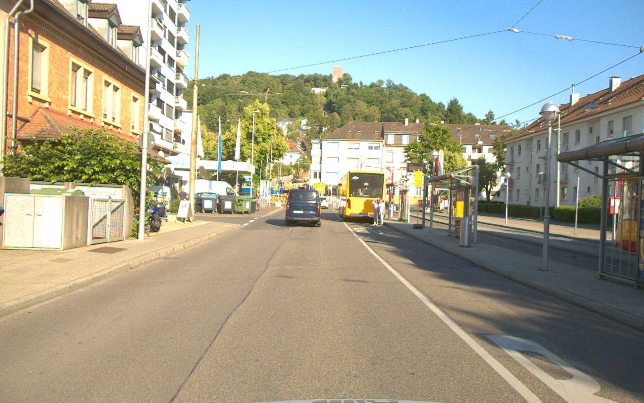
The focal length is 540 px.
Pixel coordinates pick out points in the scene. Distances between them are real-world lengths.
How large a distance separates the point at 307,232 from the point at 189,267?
42.1ft

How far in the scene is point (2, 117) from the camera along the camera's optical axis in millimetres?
17349

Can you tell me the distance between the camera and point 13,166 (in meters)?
16.5

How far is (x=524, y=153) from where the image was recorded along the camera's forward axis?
238 feet

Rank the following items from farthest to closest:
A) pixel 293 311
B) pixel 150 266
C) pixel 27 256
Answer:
pixel 150 266
pixel 27 256
pixel 293 311

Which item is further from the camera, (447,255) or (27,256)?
(447,255)

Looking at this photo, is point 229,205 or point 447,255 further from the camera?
point 229,205

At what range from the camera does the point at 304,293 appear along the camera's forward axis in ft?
29.9

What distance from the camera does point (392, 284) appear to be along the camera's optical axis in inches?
407

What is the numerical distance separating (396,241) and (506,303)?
12710 millimetres

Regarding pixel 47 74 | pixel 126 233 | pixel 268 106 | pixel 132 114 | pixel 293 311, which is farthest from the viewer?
pixel 268 106

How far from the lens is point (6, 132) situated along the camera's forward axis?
57.5 ft

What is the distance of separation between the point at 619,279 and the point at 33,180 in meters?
16.4

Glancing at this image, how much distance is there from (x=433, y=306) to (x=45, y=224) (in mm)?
9521

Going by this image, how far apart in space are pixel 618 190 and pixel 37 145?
18.5m

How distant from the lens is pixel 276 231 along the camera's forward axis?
84.2ft

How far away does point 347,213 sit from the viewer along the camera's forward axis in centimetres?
3509

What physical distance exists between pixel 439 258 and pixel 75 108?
16.5 m

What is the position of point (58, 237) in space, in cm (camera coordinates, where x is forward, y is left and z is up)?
(1286, 637, -88)

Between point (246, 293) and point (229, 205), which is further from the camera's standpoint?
point (229, 205)

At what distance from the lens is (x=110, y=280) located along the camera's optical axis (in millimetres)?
10586

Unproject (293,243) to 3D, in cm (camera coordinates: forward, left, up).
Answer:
(1937, 121, -154)

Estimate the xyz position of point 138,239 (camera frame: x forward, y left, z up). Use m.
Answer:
(17.56, 6.12, -1.28)
